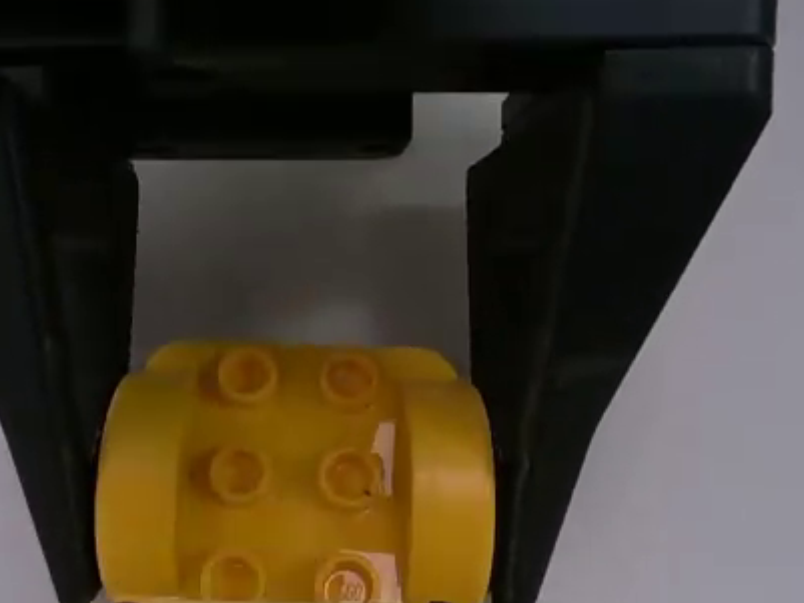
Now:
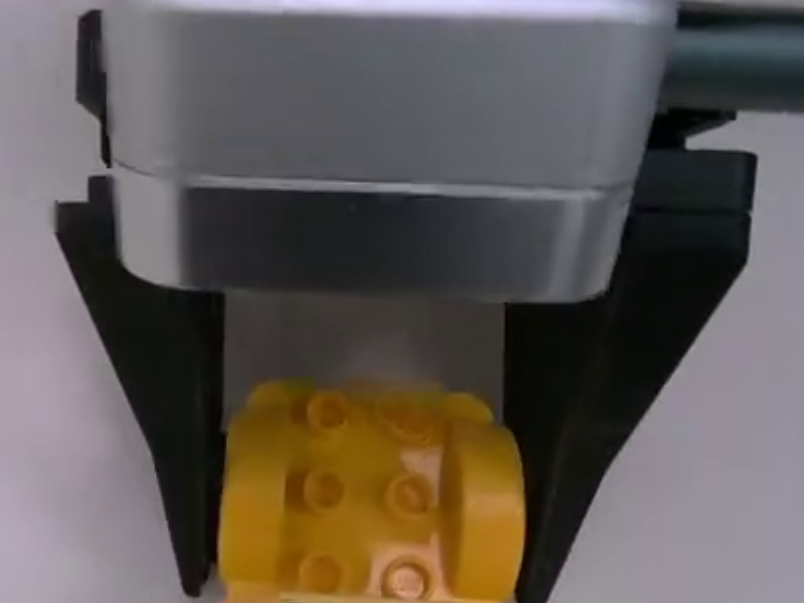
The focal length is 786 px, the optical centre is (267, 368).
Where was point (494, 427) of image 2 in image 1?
[458, 388]
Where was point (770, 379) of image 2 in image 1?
[803, 330]
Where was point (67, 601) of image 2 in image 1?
out of view
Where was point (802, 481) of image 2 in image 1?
out of view
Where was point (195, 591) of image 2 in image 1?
out of view
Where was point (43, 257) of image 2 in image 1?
out of view
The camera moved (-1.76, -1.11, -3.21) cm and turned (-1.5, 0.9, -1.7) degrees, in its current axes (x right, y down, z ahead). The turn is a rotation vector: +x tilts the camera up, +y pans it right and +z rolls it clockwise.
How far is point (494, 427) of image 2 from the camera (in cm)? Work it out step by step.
Match in image 1: (458, 388)
Lens distortion: small
With the camera's turn undone = (458, 388) rotated by (1.5, -0.9, 1.7) degrees = (445, 373)
Parallax in y = 373 − 427 = -54 px
Pixels from centre = 373 − 368 = 5 px
Depth = (focal length × move down − pixels from centre × move ahead) ÷ parallax = (786 × (-1.11) − 5 × (-3.21)) ÷ (-54) = (-872.46 − (-16.05)) ÷ (-54) = -856.41 ÷ (-54) = 15.9 cm
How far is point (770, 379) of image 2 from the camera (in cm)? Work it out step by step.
Match in image 1: (803, 330)
Lens distortion: small
With the camera's turn undone = (803, 330) rotated by (1.5, -0.9, 1.7) degrees = (787, 325)
Parallax in y = 325 − 379 = -54 px
Pixels from centre = 325 − 368 = -43 px
Depth = (focal length × move down − pixels from centre × move ahead) ÷ parallax = (786 × (-1.11) − (-43) × (-3.21)) ÷ (-54) = (-872.46 − 138.03) ÷ (-54) = -1010.49 ÷ (-54) = 18.7 cm
